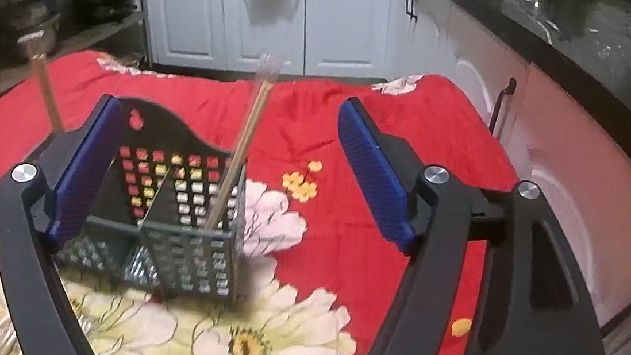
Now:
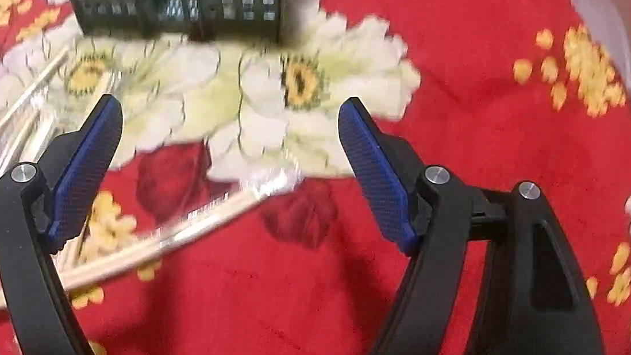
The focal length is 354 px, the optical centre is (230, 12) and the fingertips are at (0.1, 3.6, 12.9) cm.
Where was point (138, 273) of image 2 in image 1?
out of view
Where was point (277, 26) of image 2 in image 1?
[230, 300]
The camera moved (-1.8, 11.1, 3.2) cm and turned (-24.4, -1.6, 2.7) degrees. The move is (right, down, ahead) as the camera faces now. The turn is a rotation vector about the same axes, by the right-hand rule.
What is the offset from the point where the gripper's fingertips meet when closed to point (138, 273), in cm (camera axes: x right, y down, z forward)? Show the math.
In image 1: out of view, so can't triangulate
Depth ~ 13.4 cm
Right of the camera ~ -4.5 cm
Down from the camera ~ 12.8 cm
Offset = (right, down, depth) - fingertips = (-4.5, 12.8, 13.4) - (0.1, 3.6, 12.9) = (-4.6, 9.2, 0.5) cm
Would closing now pinch that exact spot? no
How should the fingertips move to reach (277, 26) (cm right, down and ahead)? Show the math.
In image 1: (230, 300)
Lens distortion: too large to triangulate
Depth ~ 25.2 cm
Right of the camera = (x - centre x) * depth / focal length = (277 - 230) * 25.2 / 354 = 3.3 cm
Down from the camera = (y - centre y) * depth / focal length = (26 - 12) * 25.2 / 354 = 1.0 cm
Offset = (right, down, depth) - fingertips = (3.3, 1.0, 25.2) - (0.1, 3.6, 12.9) = (3.2, -2.6, 12.3) cm
Would closing now pinch that exact spot? no
